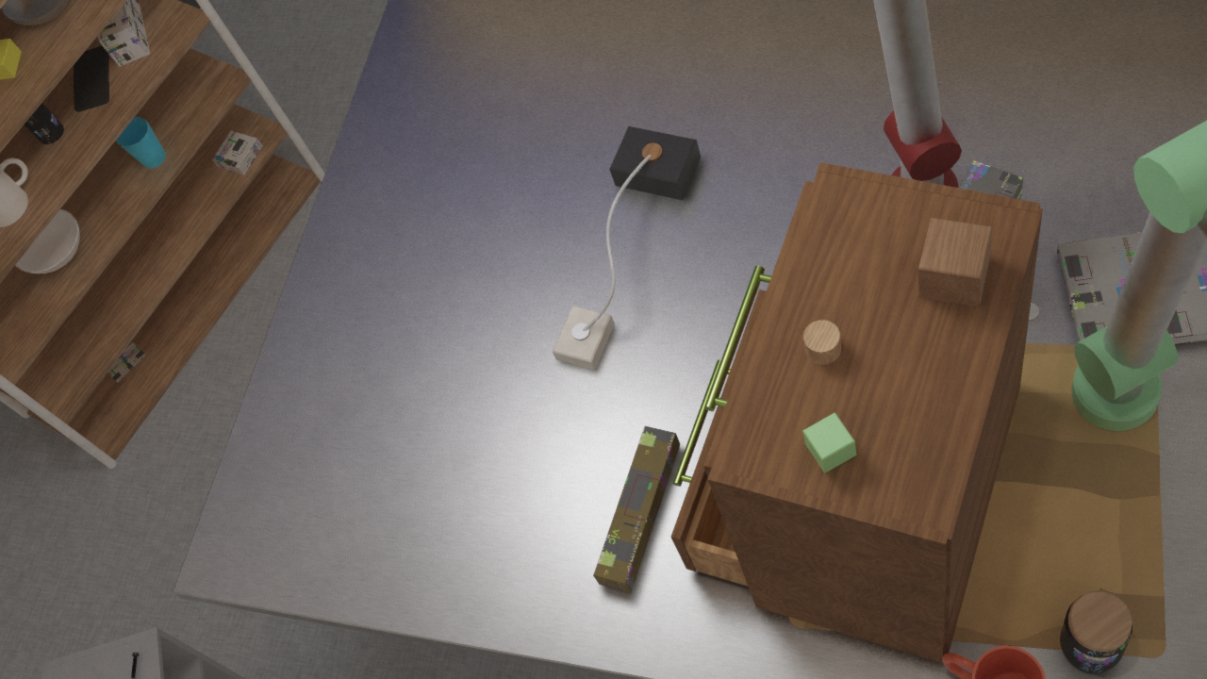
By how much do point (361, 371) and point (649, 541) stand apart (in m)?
0.479

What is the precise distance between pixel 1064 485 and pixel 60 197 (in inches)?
74.51

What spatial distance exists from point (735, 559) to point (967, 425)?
1.273 ft

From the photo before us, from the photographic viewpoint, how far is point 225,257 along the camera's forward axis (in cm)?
319.1

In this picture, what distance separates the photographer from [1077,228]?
1.773 meters

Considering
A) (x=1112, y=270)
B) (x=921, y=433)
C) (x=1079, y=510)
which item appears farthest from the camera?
(x=1112, y=270)

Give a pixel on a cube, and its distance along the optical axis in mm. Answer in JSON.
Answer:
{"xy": [830, 442], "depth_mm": 1238}

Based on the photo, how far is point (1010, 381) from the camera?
4.856ft

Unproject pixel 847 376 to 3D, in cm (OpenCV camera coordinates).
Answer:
(22.8, 3.5, 130.0)

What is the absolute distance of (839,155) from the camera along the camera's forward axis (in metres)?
1.898

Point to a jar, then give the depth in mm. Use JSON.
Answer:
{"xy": [1096, 631], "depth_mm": 1448}

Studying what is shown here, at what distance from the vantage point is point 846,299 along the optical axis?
1338mm

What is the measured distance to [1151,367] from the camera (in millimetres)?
1537

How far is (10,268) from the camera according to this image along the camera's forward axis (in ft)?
8.423

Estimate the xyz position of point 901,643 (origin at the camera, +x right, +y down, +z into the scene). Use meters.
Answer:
(0.331, 0.338, 1.547)

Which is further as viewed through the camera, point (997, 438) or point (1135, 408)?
point (1135, 408)

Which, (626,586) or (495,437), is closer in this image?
(626,586)

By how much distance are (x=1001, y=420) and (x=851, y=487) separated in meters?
0.324

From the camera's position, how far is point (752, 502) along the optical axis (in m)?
1.293
